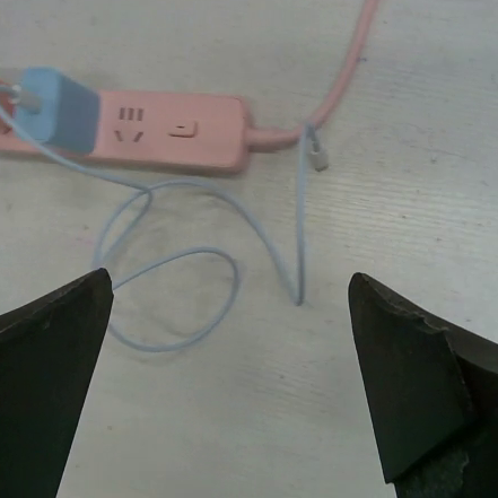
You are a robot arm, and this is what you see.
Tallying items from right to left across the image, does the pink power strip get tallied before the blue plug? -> yes
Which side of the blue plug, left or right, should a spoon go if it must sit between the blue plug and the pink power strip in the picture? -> right
